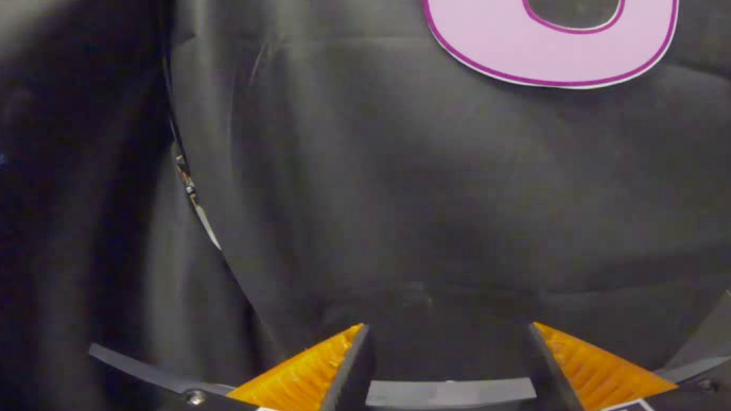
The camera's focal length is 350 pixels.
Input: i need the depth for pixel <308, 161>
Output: 35.5 centimetres
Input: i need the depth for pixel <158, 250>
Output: 32.6 centimetres
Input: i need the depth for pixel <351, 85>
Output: 31.4 centimetres
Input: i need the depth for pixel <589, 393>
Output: 7.0 centimetres
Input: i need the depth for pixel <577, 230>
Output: 34.1 centimetres
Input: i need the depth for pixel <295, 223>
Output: 38.9 centimetres
